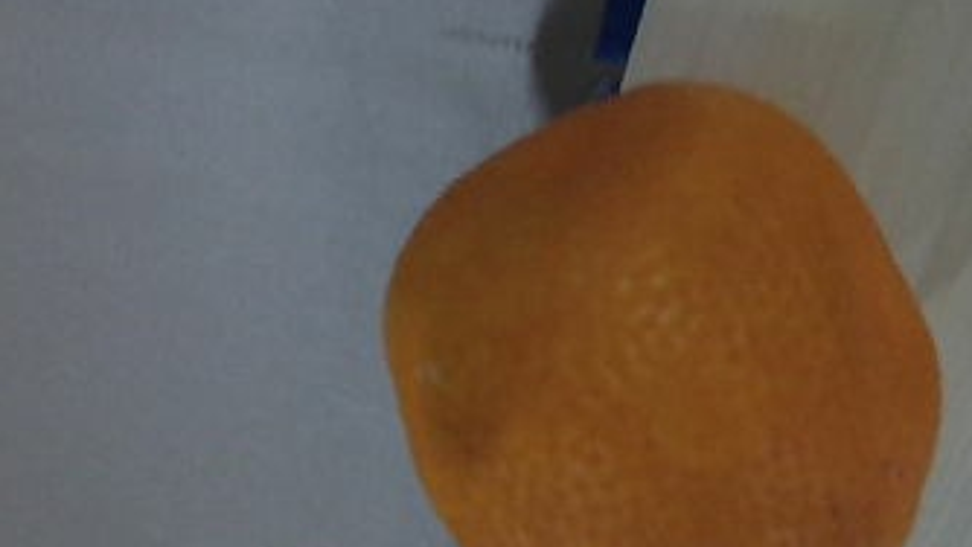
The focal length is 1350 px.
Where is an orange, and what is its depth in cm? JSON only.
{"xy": [664, 365], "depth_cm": 15.4}
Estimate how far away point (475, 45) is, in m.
0.220
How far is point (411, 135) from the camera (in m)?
0.228
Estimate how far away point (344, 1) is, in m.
0.220
